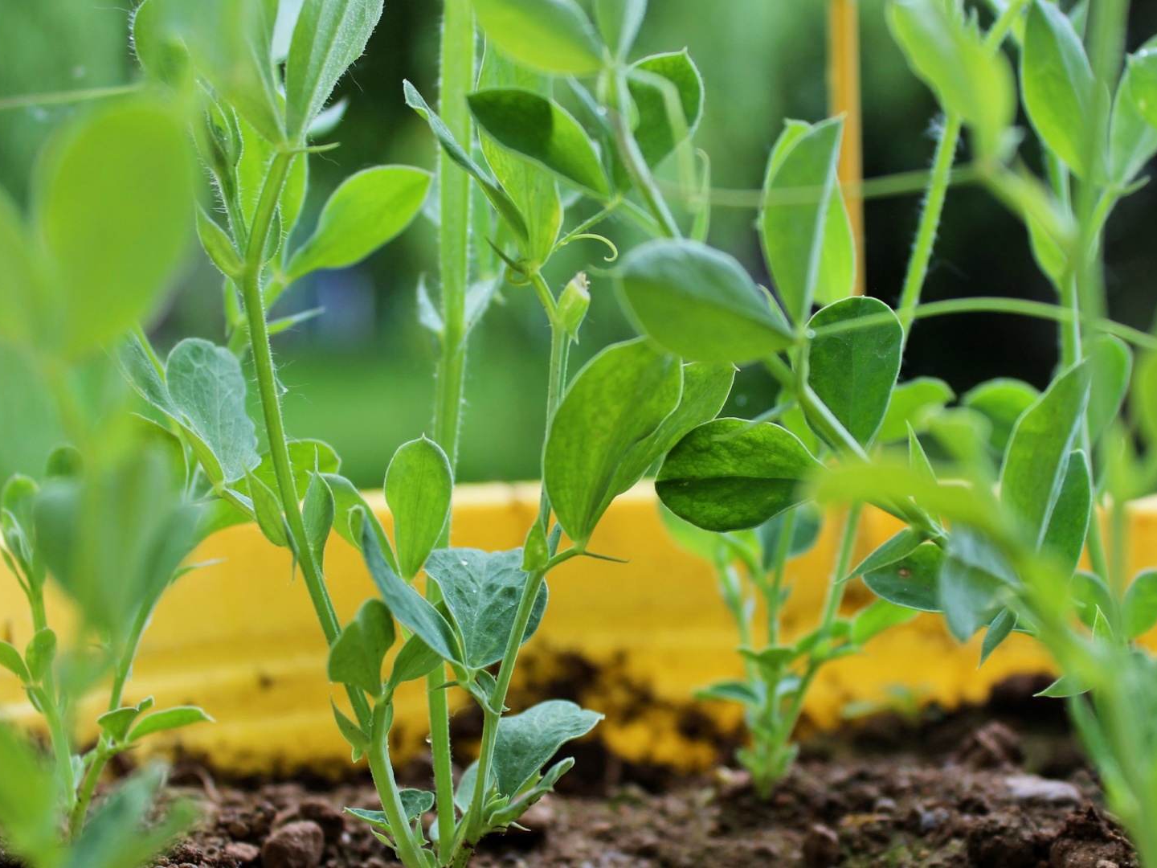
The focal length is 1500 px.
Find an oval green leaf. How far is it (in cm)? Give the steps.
Pixel: (116, 217)
Opposite edges: (95, 346), (135, 99)
Size in the image = √((135 - 95)² + (346 - 99)²) = 250 px
True size ≈ 3.0 cm
Depth = focal length × true size / size in the image = 1500 × 3.0 / 250 = 18.0 cm
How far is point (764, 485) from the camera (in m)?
0.276
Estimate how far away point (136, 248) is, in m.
0.180
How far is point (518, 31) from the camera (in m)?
0.228
